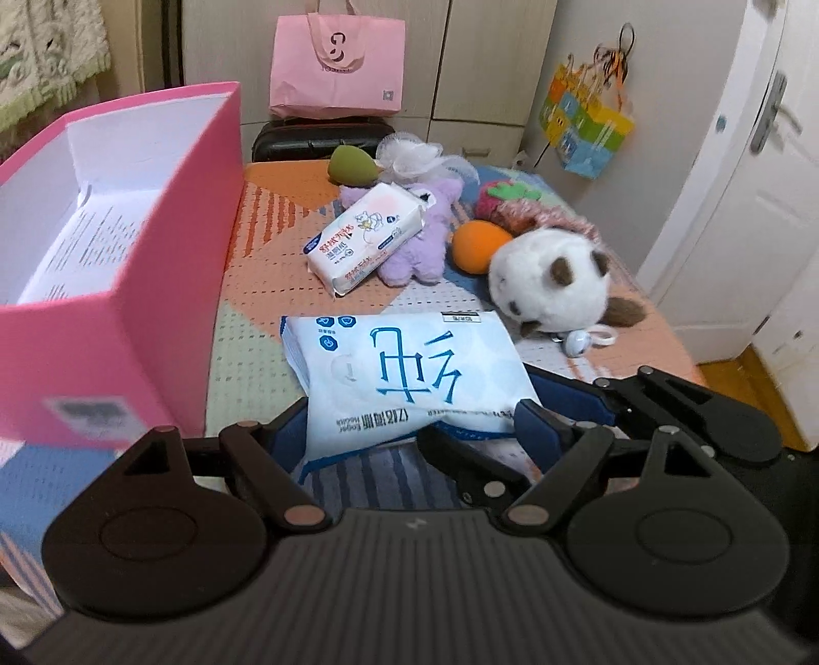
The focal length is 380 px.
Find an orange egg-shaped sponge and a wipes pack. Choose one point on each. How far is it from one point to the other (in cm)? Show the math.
Orange egg-shaped sponge: at (476, 239), depth ≈ 27.0 cm
Wipes pack: at (379, 377), depth ≈ 14.6 cm
Offset across the image ≈ 9.9 cm
Depth offset = 27.0 - 14.6 = 12.4 cm
Straight-line distance = √(offset across the image² + depth offset²) = √(9.9² + 12.4²) = 15.9 cm
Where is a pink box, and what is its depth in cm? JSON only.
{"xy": [117, 204], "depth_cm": 29.1}
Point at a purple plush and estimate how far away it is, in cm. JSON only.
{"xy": [419, 257], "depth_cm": 26.6}
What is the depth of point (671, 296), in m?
0.855
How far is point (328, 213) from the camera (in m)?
0.328
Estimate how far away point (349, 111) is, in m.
0.804
